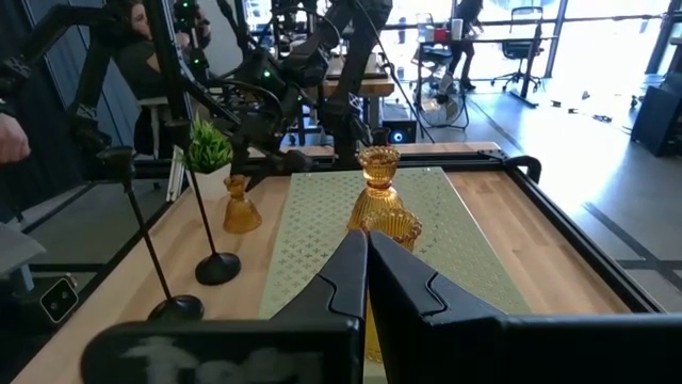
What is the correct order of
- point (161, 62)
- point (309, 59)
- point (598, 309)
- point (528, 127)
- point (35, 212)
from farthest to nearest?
point (528, 127) > point (35, 212) > point (161, 62) > point (309, 59) > point (598, 309)

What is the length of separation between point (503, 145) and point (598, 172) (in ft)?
2.569

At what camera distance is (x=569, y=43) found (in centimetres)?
432.6

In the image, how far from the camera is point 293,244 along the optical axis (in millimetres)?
579

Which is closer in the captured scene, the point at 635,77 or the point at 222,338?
the point at 222,338

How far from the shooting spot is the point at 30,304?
417 mm

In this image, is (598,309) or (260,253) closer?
(598,309)

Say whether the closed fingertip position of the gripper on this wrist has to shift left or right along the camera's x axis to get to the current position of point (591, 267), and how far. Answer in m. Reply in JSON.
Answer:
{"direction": "right", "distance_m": 0.357}

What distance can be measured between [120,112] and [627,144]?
15.781ft

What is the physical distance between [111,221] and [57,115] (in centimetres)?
107.6

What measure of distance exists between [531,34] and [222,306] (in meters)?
5.143

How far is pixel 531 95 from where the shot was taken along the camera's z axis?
4653 millimetres

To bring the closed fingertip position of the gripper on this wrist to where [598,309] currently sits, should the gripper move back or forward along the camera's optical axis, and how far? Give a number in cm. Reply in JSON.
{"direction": "forward", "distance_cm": 32.5}

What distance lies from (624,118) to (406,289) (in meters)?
4.693

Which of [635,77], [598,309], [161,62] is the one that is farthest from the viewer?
[635,77]

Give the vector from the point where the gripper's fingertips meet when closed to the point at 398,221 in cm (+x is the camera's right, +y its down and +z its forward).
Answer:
(2.9, 0.2, 13.0)

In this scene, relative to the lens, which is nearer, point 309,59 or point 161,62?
point 309,59

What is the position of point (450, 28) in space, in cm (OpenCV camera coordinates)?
(128.7, -191.7, 404.9)

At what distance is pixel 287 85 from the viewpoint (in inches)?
24.38

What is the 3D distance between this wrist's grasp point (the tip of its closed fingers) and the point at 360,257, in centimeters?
2.5

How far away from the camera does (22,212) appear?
99.30 inches

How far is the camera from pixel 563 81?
14.784ft

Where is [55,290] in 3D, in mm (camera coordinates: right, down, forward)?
(-365, 127, 441)

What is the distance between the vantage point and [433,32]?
13.249 ft

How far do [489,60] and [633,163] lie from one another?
2421mm

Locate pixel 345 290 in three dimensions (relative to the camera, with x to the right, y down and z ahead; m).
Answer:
(0.001, 0.019, 0.068)

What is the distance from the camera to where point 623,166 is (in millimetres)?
2763
